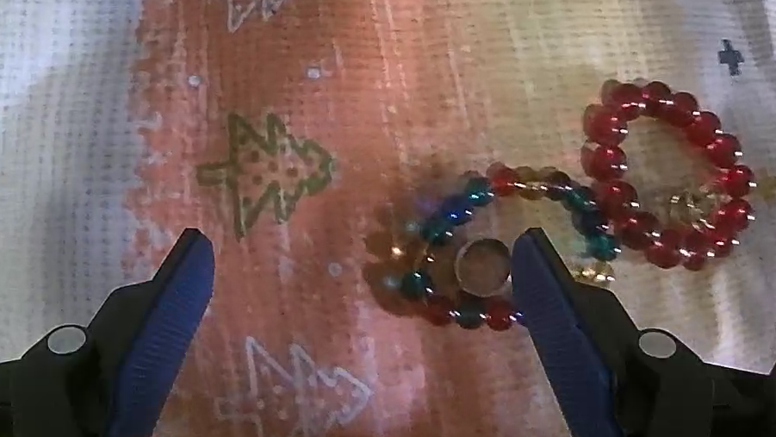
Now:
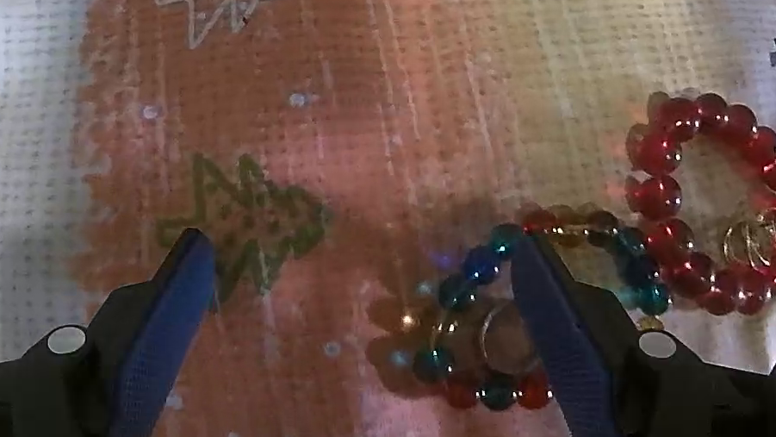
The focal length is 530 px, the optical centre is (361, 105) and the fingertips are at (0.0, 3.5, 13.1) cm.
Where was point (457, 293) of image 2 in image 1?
[437, 231]
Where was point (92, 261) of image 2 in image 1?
[143, 194]
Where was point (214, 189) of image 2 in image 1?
[246, 140]
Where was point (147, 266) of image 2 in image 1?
[188, 200]
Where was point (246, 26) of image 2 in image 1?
[274, 16]
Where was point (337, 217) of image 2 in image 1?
[342, 166]
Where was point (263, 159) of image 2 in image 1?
[286, 118]
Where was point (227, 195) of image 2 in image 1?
[256, 144]
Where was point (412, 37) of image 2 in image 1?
[406, 30]
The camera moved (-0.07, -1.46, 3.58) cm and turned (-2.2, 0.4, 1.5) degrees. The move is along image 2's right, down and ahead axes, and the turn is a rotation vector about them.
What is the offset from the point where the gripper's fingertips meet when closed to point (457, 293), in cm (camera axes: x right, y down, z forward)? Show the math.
Match in image 1: (437, 231)
Lens distortion: too large to triangulate
Depth by eye: about 12.2 cm
Right of the camera: about 2.3 cm
Down from the camera: about 4.6 cm
From the fingertips = (right, down, depth) - fingertips = (2.3, 4.6, 12.2) - (0.0, 3.5, 13.1) = (2.3, 1.1, -0.9) cm
Between the fingers? maybe
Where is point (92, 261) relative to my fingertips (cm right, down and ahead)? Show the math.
Match in image 1: (143, 194)
Lens distortion: too large to triangulate
Depth by eye: about 11.3 cm
Right of the camera: about -6.5 cm
Down from the camera: about 3.8 cm
From the fingertips = (right, down, depth) - fingertips = (-6.5, 3.8, 11.3) - (0.0, 3.5, 13.1) = (-6.5, 0.3, -1.8) cm
Between the fingers? no
